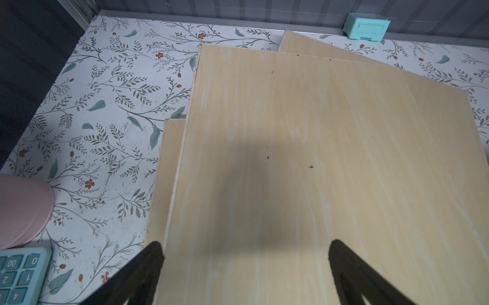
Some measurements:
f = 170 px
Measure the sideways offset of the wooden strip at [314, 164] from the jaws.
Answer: Right 7.4 cm
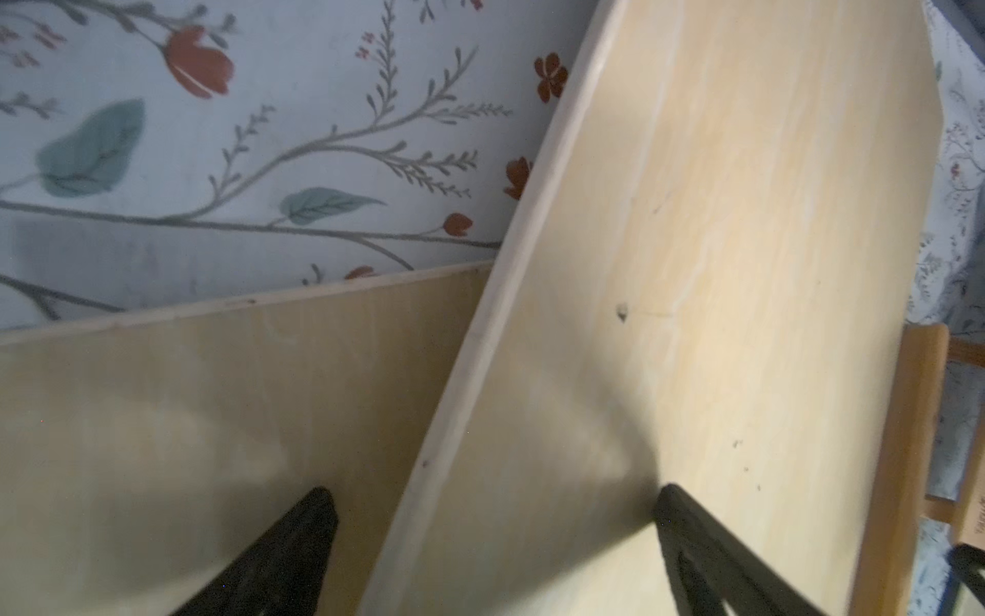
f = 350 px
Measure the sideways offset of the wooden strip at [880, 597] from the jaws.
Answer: Right 21.0 cm
